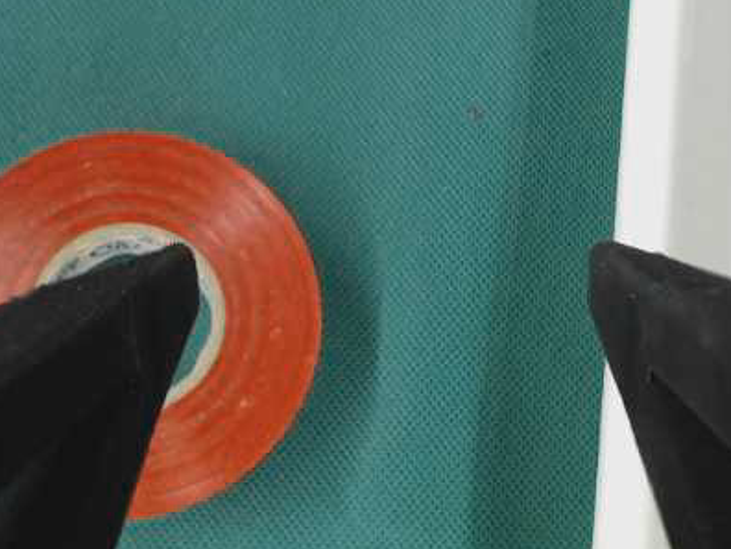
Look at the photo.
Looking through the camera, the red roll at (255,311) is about 23.2 centimetres away.
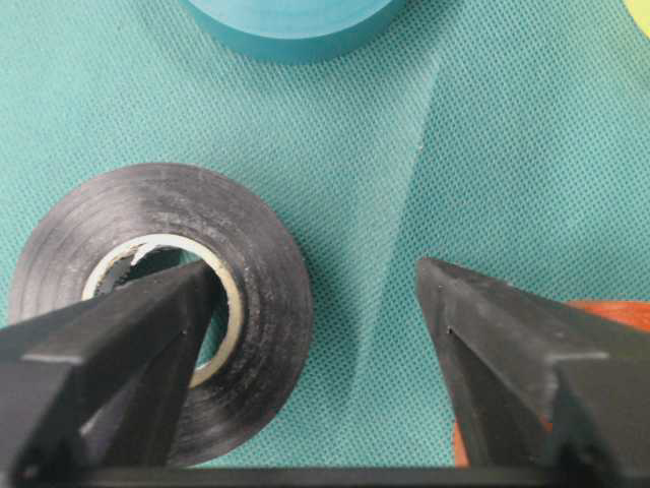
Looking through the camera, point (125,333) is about 10.1 centimetres away.
